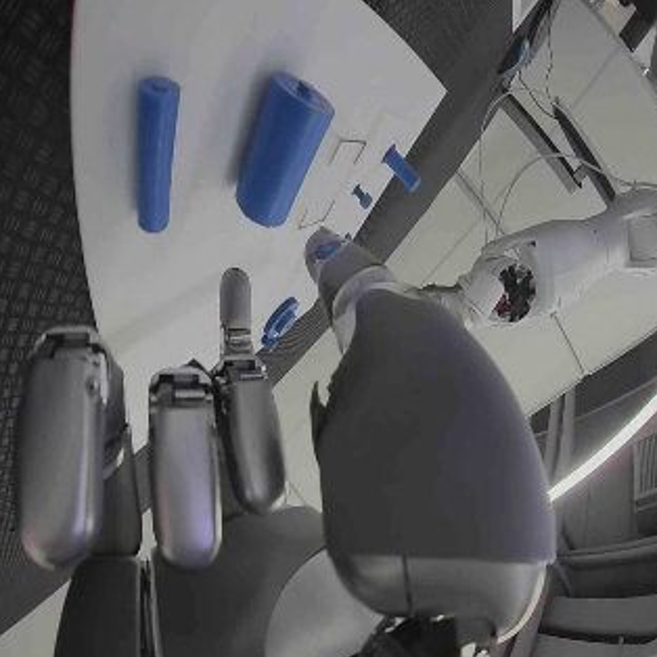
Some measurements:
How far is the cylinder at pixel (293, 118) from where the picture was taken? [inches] 4.2 inches.
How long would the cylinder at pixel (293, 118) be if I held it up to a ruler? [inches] 2.4 inches.
